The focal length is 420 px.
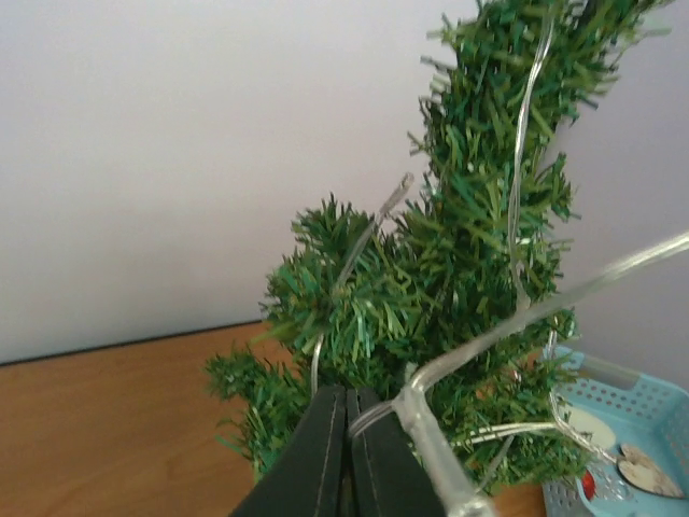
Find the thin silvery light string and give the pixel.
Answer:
(560, 301)

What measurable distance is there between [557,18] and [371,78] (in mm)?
476

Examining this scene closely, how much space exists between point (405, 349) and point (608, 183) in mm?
762

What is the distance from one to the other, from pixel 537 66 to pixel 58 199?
48.4 cm

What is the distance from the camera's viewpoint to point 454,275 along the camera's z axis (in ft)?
0.551

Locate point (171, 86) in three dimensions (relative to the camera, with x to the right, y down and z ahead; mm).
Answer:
(-183, -187, 451)

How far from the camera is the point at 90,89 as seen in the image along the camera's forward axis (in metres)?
0.415

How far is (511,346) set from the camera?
0.179 metres

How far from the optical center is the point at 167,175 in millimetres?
498

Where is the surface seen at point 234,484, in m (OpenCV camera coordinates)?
(-0.108, 0.226, 0.421)

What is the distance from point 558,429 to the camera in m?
0.187

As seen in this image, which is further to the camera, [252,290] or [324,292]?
[252,290]

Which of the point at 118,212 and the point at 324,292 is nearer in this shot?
the point at 324,292

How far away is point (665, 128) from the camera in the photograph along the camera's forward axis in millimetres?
679

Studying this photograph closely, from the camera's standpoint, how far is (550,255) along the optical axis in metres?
0.175

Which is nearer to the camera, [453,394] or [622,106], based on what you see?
[453,394]

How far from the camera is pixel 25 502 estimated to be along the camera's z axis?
0.364 m

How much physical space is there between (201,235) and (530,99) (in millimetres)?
489
